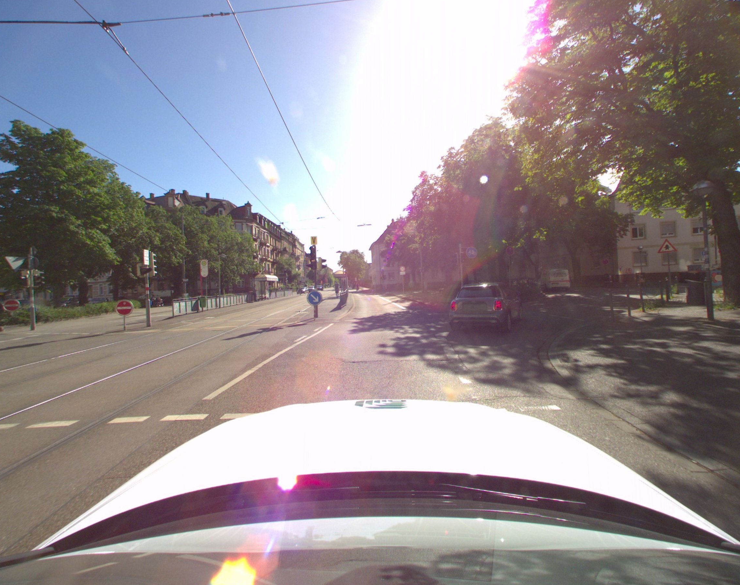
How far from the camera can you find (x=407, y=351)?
7009mm

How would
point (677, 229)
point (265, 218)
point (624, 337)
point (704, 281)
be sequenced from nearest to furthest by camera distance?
point (624, 337)
point (704, 281)
point (677, 229)
point (265, 218)

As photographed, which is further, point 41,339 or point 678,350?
point 41,339

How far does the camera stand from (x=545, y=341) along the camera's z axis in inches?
299

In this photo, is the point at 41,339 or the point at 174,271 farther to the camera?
the point at 174,271

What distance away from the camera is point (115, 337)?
37.1 ft

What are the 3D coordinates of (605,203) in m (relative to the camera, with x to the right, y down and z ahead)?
(23.42, -8.74, 30.41)

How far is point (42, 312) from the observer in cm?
1915

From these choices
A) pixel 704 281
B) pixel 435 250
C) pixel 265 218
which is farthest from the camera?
pixel 265 218

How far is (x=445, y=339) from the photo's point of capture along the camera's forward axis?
26.8ft

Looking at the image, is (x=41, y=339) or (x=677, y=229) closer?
(x=41, y=339)

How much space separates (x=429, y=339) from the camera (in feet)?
27.0

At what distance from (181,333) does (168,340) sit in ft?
5.00

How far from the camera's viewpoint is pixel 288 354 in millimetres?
6995

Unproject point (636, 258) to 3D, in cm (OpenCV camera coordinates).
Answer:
(3006, -376, 3468)

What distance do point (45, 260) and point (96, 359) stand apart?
65.4ft

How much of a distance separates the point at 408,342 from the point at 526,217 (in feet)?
53.8

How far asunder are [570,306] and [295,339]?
12.9 metres

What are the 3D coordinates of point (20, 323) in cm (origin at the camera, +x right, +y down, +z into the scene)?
(-1942, 165, 1803)

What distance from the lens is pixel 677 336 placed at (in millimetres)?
6838

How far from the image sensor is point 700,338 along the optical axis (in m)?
6.36

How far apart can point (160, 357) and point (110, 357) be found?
59.4 inches

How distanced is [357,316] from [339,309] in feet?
12.8
